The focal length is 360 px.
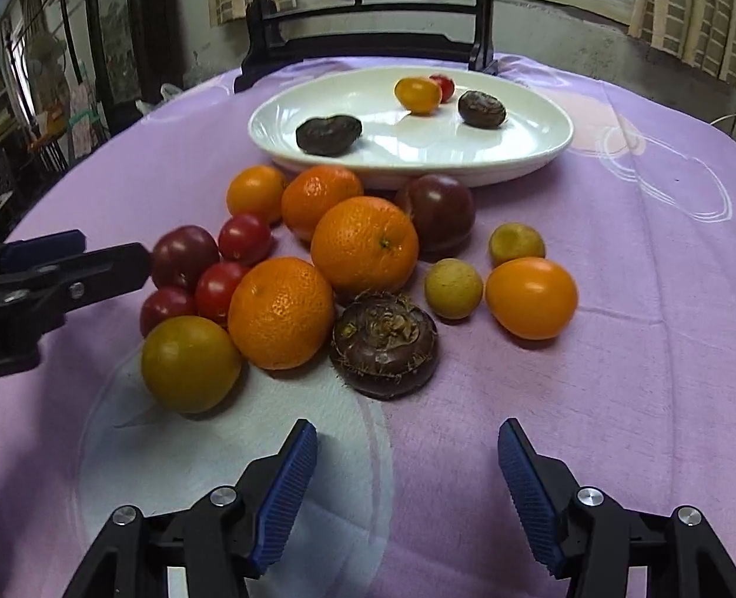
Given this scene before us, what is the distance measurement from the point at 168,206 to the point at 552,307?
0.27 metres

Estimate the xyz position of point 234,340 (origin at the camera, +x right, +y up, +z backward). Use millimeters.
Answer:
(-53, -15, -135)

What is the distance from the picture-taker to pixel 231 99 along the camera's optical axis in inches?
16.63

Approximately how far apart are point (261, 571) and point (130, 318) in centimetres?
17.3

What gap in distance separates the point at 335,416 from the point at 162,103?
140.6 cm

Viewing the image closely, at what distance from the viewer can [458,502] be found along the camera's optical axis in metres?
0.10

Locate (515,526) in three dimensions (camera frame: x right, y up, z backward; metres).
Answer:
(0.048, -0.075, -0.096)

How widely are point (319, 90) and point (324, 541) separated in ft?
1.22

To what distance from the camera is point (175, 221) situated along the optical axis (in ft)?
0.77

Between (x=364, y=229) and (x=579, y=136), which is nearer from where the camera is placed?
(x=364, y=229)

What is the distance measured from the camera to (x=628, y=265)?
167mm

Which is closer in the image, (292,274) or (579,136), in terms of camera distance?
(292,274)

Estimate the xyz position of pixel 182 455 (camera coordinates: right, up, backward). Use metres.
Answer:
(-0.078, -0.061, -0.124)

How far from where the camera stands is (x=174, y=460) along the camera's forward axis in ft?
0.40

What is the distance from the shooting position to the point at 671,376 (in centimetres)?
12.1

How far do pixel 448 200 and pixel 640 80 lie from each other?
1.03m

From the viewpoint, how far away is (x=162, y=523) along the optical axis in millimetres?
67

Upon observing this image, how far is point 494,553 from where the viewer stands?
0.298 ft

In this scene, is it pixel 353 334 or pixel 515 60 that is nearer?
pixel 353 334

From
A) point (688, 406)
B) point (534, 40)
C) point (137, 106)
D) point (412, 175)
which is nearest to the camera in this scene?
point (688, 406)

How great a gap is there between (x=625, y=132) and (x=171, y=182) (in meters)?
0.43

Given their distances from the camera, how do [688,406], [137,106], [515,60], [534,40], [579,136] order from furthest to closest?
[137,106]
[534,40]
[515,60]
[579,136]
[688,406]

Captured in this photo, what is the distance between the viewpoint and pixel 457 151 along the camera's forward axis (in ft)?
0.81
